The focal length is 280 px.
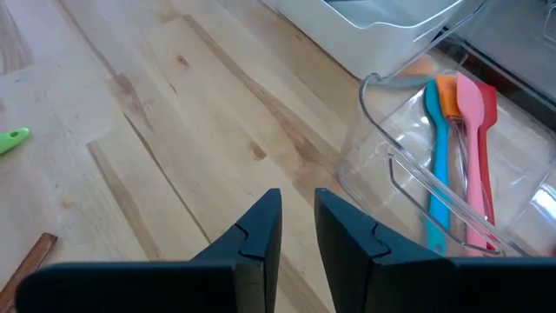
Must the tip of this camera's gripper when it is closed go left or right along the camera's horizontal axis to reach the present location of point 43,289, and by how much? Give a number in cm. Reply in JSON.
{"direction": "left", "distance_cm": 3.9}

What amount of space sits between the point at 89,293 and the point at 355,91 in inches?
12.47

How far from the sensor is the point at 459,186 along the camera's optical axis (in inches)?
10.23

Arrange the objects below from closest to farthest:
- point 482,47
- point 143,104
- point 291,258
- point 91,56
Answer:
point 291,258 → point 143,104 → point 91,56 → point 482,47

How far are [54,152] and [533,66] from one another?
50.6cm

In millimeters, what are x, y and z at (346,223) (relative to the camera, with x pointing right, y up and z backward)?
(19, -19, -77)

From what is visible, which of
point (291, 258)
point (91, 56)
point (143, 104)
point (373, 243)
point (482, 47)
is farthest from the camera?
point (482, 47)

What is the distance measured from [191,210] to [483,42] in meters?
0.380

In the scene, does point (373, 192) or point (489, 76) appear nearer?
point (373, 192)

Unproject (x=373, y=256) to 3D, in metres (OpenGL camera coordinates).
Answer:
(0.021, -0.022, -0.062)

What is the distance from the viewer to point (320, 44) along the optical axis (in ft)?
1.123

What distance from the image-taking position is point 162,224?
0.767 ft

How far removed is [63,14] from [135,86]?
0.156m

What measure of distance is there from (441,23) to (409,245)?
313 millimetres

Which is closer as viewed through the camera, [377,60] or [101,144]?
[101,144]

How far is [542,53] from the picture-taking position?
30.4 cm

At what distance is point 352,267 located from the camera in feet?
0.238

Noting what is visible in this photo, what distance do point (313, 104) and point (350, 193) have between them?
0.341ft

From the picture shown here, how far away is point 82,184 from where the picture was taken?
245 millimetres

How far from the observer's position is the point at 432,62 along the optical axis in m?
0.345

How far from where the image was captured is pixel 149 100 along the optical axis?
0.962ft

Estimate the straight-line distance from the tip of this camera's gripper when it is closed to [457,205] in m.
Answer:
0.096

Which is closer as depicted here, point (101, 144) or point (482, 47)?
point (101, 144)

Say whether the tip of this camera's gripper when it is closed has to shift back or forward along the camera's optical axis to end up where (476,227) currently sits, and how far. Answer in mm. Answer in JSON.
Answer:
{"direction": "forward", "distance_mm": 44}

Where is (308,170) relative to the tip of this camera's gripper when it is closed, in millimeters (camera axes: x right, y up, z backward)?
(20, 4, -158)

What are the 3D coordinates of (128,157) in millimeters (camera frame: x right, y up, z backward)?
(-137, -3, -261)

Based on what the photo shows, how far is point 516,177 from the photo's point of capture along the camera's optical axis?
27.8 cm
